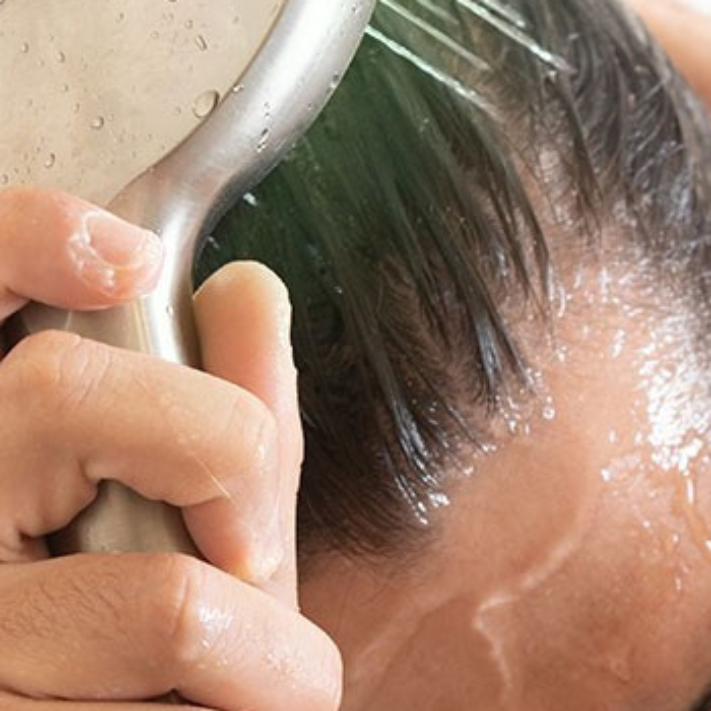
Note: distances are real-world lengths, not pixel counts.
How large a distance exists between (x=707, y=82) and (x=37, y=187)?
1.25 feet

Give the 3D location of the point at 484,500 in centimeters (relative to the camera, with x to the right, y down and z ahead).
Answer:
(3, 3, 45)

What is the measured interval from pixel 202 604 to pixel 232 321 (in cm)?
5

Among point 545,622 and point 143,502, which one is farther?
point 545,622

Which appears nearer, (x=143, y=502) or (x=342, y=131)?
(x=143, y=502)

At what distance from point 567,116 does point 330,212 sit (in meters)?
0.08

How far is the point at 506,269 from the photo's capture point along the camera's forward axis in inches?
18.3

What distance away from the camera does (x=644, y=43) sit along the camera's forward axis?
0.54m

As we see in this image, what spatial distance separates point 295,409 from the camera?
0.36 m

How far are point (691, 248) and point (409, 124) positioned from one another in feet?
0.31

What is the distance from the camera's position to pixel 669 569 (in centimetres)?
47

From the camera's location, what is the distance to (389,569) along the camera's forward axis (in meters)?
0.45

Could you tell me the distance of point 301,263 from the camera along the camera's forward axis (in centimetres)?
44

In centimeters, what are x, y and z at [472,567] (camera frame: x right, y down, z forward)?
(2, 5, 45)

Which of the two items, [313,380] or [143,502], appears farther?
[313,380]

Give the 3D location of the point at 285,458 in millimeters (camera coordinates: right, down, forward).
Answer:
(-11, 17, 347)

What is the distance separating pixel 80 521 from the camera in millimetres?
341

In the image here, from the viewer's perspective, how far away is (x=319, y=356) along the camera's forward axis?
1.46ft

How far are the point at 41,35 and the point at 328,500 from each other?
0.42 ft

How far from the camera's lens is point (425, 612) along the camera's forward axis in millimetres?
451
